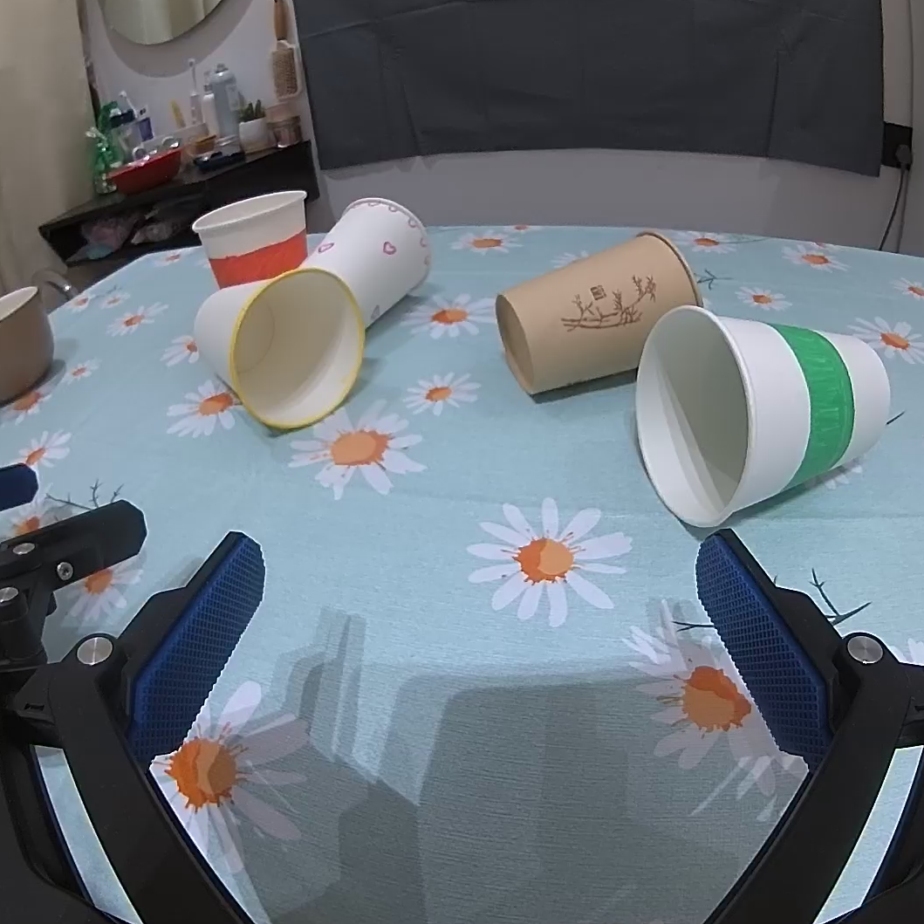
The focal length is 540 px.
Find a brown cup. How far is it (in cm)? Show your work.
Pixel: (579, 323)
Edges: (576, 263), (623, 371)
Span in pixels = √((623 - 576)² + (371 - 263)²) = 118 px
Physical span ≈ 5.6 cm
Depth = focal length × physical span / span in pixels = 540 × 5.6 / 118 = 25.6 cm
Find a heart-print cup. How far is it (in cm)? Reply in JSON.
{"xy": [376, 252], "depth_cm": 32.1}
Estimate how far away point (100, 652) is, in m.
0.062
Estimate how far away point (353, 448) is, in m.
0.241
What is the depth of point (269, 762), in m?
0.118
